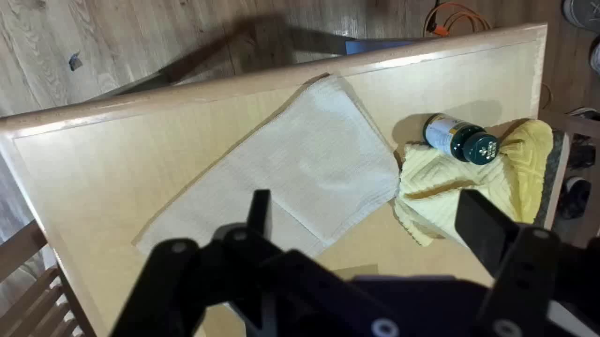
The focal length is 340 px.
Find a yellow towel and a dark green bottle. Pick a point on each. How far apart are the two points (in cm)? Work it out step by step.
Yellow towel: pixel (507, 179), depth ≈ 48.6 cm
Dark green bottle: pixel (455, 136), depth ≈ 43.9 cm
Gap in the image plane ≈ 11.0 cm
Depth gap = 48.6 − 43.9 = 4.7 cm
Total distance = √(gap in the image plane² + depth gap²) = √(11.0² + 4.7²) = 12.0 cm
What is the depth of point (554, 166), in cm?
99.6
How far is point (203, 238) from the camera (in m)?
0.498
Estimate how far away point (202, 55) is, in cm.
115.6
